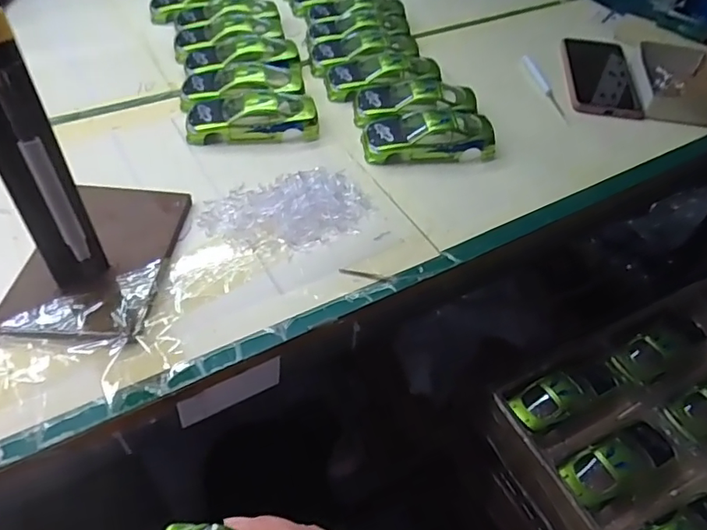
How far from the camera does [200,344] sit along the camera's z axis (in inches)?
14.87

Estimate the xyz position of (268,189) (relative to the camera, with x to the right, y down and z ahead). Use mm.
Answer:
(-75, -66, 473)

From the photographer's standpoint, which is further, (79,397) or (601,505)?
(601,505)

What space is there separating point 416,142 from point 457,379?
20.92 inches

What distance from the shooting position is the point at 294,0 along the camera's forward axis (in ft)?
2.37

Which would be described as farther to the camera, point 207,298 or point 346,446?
point 346,446

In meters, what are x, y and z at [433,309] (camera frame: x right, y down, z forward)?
(0.129, 0.071, 0.860)

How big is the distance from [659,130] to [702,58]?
0.13 metres

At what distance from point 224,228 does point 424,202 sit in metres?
0.18

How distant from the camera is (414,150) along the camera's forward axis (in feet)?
1.70

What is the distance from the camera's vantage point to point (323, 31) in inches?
25.47

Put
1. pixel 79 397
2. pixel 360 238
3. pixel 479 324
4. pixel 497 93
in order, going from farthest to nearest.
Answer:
1. pixel 479 324
2. pixel 497 93
3. pixel 360 238
4. pixel 79 397

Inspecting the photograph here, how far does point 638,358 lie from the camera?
0.59m

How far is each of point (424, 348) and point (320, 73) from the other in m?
0.48

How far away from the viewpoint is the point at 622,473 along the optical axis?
1.621 ft

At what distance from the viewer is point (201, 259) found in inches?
16.82

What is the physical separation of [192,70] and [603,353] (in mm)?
541

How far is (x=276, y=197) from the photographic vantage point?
466mm

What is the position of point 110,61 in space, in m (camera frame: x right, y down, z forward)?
(-0.278, -0.233, 0.613)

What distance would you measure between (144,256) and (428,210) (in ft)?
0.80

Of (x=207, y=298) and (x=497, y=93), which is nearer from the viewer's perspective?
(x=207, y=298)

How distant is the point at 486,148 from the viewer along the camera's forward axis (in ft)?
1.72

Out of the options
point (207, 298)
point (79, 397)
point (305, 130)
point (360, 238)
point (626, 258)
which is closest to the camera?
point (79, 397)
